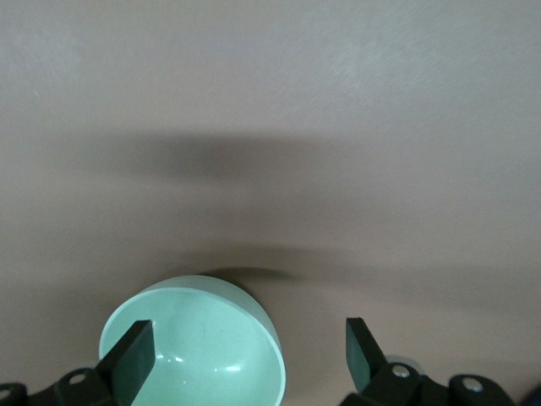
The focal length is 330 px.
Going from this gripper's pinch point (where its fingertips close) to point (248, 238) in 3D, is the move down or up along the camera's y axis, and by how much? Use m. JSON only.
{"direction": "up", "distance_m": 0.033}

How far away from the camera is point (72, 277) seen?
0.278 meters

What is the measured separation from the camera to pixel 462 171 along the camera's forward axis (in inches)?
8.73

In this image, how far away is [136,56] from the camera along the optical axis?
0.720 feet

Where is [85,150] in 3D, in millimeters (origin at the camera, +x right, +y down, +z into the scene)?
(-140, -40, 243)

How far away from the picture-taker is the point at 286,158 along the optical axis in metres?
0.231

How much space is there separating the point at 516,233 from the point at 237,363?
0.771 feet

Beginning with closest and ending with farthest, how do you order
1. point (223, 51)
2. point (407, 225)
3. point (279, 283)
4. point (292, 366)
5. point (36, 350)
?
point (223, 51)
point (407, 225)
point (279, 283)
point (292, 366)
point (36, 350)

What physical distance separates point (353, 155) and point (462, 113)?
0.074 m

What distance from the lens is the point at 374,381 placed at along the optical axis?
10.1 cm

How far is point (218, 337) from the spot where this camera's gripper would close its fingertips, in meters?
0.126

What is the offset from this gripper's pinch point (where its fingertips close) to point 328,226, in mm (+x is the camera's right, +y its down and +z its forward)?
(52, -44, 79)

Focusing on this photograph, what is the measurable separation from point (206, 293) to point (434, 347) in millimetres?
191

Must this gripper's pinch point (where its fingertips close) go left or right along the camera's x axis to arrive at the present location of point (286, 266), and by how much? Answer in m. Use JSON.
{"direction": "right", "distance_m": 0.022}

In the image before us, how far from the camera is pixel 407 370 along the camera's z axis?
0.103 metres

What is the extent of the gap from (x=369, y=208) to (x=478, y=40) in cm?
12.3

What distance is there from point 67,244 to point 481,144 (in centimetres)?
32.1

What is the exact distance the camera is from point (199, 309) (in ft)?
0.876

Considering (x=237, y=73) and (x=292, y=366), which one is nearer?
(x=237, y=73)

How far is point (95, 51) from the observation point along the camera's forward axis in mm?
221

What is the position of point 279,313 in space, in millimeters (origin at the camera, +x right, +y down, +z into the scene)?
(6, 90, 269)

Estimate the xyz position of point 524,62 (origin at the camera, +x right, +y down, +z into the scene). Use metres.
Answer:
(0.155, -0.087, 0.199)

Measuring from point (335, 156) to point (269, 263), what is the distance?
0.096 metres

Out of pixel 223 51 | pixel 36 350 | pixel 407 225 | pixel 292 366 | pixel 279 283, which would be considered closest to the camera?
pixel 223 51

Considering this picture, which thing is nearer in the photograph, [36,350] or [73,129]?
[73,129]

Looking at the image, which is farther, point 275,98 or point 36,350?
point 36,350

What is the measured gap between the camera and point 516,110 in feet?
0.681
